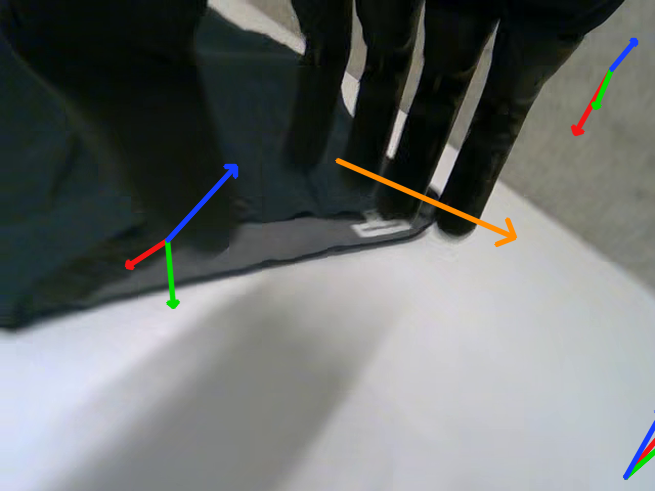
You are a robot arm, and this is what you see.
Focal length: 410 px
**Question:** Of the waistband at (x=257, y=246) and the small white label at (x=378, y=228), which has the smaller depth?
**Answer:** waistband

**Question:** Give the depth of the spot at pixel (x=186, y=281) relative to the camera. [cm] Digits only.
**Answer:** 28.3

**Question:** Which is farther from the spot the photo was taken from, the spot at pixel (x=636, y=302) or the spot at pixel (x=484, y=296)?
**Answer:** spot at pixel (x=636, y=302)

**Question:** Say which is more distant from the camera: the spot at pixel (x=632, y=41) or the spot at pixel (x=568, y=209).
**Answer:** spot at pixel (x=568, y=209)

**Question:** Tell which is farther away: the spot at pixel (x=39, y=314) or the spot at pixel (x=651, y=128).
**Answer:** spot at pixel (x=651, y=128)

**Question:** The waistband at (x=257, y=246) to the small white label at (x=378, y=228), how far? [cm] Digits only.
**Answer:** 13.8

